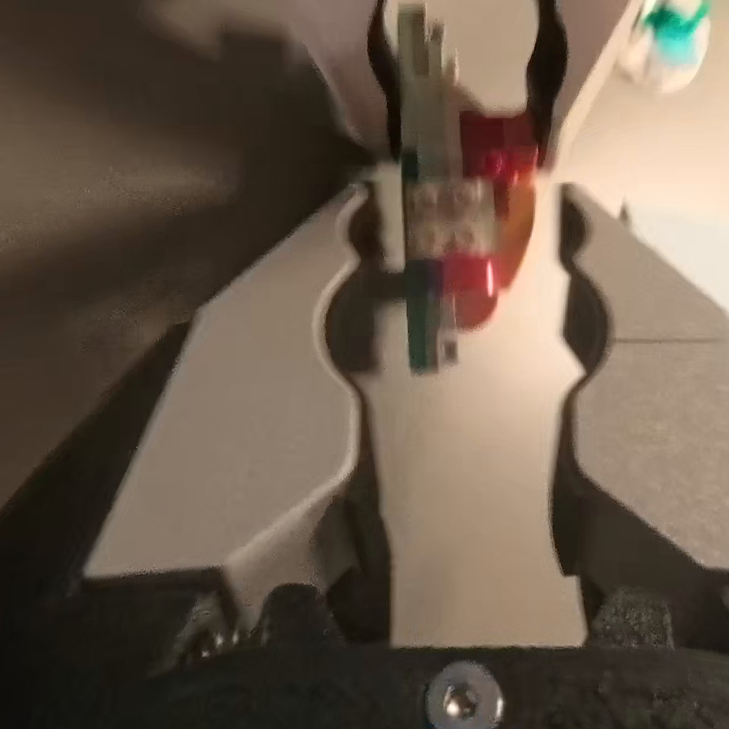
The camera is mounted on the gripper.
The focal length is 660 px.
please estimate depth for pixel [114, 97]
Estimated at 129 mm.
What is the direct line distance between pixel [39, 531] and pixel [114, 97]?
Around 88 mm.
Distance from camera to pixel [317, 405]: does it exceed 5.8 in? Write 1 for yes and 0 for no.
0
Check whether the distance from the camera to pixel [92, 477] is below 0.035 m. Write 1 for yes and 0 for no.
0
